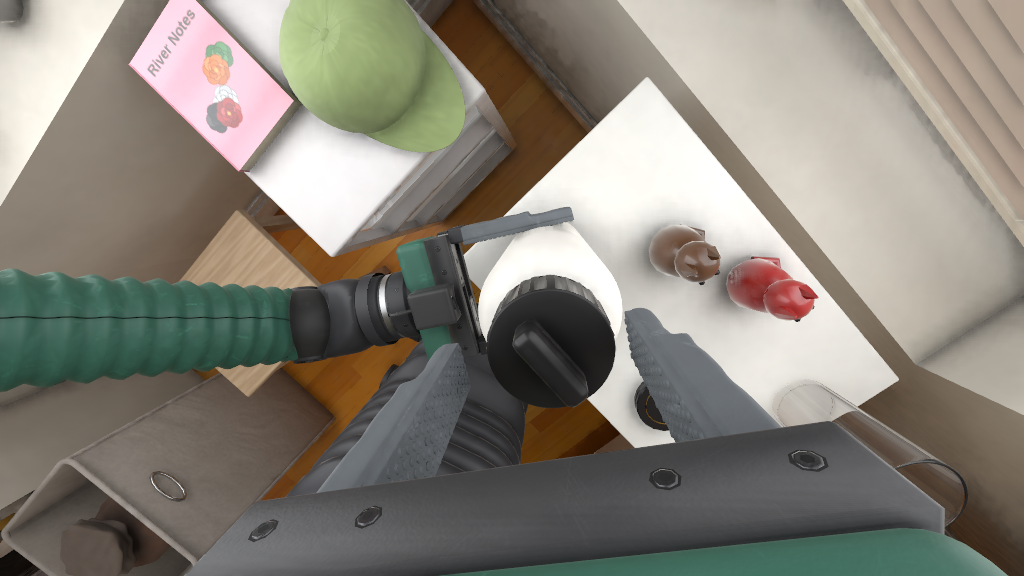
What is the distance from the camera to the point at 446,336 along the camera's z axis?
1.143 ft

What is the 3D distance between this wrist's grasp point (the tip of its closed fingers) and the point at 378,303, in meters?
0.208

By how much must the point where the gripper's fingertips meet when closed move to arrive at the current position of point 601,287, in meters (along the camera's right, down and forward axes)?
(0.034, -0.030, 0.029)

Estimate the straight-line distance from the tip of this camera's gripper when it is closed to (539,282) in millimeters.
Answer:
33

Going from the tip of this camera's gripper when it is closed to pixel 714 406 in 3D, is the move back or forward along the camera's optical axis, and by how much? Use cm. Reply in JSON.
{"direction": "back", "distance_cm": 9.1}

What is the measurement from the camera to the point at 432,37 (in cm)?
51.5

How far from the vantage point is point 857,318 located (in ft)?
1.913

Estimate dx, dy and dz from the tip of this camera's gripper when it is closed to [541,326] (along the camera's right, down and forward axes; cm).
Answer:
(-0.2, -1.2, -0.9)

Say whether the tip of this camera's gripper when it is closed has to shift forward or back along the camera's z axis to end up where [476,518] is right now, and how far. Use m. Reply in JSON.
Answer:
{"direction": "back", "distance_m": 0.121}

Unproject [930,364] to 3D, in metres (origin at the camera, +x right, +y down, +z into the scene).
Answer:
(0.566, 0.104, 0.525)

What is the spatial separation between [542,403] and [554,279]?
6.0 centimetres

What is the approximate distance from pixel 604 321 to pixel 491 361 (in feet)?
0.184

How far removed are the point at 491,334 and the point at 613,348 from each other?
2.23 inches

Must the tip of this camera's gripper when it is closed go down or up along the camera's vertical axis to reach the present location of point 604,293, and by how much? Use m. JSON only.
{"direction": "up", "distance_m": 0.026}

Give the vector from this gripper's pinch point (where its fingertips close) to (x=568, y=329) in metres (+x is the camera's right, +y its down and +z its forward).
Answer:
(0.011, -0.010, -0.005)

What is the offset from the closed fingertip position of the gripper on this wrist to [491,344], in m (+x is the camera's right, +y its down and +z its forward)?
(-0.025, -0.003, 0.000)

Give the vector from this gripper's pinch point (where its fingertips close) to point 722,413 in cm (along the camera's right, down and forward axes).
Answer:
(3.3, -0.1, -9.4)

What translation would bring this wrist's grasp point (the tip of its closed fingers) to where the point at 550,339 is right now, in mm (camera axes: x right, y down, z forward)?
(2, -7, -12)

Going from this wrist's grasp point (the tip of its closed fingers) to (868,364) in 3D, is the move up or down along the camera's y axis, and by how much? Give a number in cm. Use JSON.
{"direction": "down", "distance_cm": 6.4}

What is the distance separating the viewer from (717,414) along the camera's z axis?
0.089 meters
